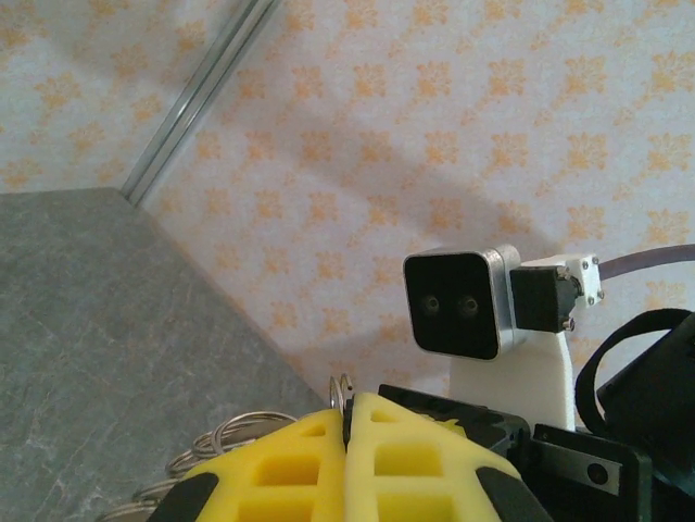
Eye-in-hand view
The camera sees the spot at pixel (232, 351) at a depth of 63.0 cm.
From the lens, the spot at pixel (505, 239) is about 61.0 cm away.
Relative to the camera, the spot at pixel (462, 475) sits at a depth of 6.1 cm.
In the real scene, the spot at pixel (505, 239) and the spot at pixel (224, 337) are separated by 43.7 cm, point to point.
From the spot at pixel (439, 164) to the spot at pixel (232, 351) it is 40.6 cm.
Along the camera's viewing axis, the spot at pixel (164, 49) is 57.4 cm out.
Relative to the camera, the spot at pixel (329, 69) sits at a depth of 62.6 cm.
